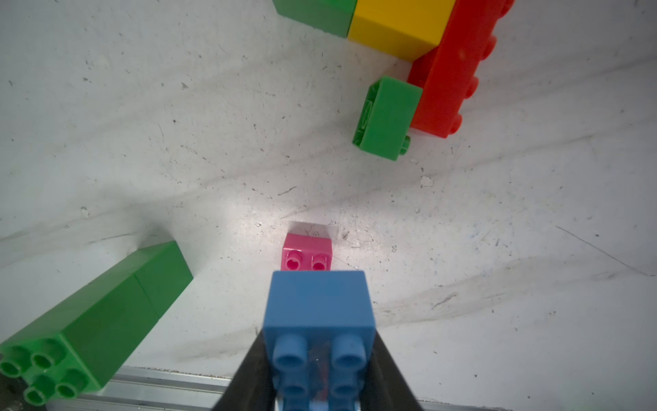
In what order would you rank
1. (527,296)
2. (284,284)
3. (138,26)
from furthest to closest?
(527,296) → (138,26) → (284,284)

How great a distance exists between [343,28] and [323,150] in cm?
5.9

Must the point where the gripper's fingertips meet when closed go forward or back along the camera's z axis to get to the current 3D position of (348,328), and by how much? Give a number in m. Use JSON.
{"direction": "back", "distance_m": 0.026}

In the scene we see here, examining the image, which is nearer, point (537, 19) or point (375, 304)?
point (537, 19)

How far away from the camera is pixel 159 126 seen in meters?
0.141

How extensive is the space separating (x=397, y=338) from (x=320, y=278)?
0.141 meters

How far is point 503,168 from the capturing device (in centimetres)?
14.5

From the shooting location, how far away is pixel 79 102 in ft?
0.453

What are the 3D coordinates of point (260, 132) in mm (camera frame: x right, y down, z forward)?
(-36, -42, 141)

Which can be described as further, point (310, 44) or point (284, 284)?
point (310, 44)

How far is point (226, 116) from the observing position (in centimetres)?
13.9

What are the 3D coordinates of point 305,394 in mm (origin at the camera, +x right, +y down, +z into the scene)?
(-5, 59, 77)

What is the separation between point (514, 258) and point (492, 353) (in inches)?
3.25

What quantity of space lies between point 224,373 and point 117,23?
0.797 feet

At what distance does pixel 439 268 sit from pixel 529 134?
95mm

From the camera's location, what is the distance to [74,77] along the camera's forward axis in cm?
13.4

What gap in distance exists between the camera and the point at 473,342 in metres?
0.185

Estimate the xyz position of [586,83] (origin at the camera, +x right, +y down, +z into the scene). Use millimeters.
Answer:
(151, -64, 130)

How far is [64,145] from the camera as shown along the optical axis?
14.6 cm

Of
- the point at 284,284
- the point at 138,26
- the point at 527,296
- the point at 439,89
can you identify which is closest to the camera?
the point at 284,284

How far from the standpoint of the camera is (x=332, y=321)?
7.0cm

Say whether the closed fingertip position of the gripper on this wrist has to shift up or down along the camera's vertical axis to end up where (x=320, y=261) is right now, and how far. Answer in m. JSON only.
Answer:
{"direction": "up", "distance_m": 0.019}

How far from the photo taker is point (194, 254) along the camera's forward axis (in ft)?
0.549

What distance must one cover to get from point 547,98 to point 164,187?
0.240m

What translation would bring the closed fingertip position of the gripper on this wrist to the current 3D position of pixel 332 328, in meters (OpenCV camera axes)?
(0.003, -0.016, -0.026)

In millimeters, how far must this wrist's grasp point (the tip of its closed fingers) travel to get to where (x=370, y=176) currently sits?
92
